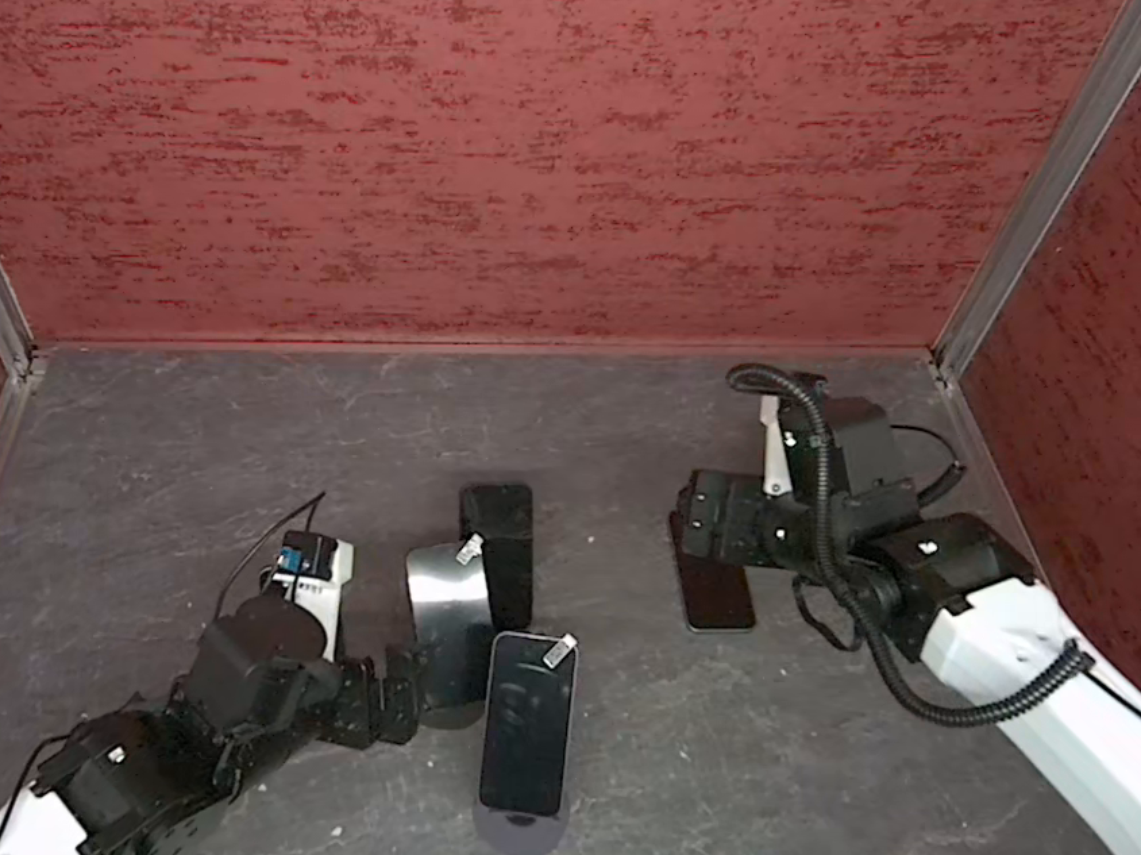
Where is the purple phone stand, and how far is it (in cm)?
(523, 834), 86.0 cm
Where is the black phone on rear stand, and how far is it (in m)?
(504, 517), 0.938 m
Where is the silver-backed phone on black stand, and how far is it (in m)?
(448, 597), 0.891 m
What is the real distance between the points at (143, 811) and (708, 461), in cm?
78.8
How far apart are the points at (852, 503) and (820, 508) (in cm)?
2.0
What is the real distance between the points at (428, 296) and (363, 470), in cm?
23.9
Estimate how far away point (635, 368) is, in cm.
122.0
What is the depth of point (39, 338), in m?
1.262
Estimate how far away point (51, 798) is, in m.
0.518
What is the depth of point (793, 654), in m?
0.977
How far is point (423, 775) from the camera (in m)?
0.895
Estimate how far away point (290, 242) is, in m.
1.136
